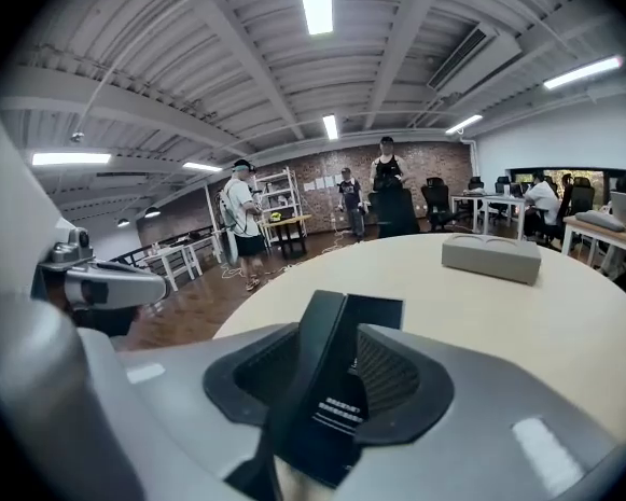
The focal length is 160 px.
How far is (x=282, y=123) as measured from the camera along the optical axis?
314.1 centimetres

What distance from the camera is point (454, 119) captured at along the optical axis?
2598 mm

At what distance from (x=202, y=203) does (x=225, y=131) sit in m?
2.75

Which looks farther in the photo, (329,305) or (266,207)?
(266,207)

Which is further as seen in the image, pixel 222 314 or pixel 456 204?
pixel 456 204

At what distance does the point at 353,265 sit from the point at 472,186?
15.134ft

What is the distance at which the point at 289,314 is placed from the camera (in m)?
0.35

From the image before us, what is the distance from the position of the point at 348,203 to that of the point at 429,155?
10.188 feet

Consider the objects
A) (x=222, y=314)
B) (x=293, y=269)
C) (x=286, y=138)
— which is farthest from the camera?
(x=286, y=138)

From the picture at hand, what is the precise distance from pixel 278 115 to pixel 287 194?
6.428 feet

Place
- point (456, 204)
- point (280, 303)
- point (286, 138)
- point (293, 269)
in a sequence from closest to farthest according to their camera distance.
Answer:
point (280, 303), point (293, 269), point (456, 204), point (286, 138)

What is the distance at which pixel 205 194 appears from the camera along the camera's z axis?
470.7 cm

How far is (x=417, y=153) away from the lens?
11.966 feet

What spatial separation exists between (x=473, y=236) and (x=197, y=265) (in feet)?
13.61

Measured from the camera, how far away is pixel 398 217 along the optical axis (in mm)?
1539

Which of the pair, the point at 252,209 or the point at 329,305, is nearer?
the point at 329,305

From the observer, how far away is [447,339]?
0.18 metres

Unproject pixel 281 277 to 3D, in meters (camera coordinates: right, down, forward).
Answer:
(-0.104, 0.089, 0.533)

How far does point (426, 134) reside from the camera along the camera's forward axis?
133.10 inches

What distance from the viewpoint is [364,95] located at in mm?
2305

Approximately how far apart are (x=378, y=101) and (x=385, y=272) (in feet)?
11.32

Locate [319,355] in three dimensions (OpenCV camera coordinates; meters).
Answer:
(0.005, 0.108, 0.153)

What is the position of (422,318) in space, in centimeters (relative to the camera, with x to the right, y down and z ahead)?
(18.9, 12.1, 23.5)
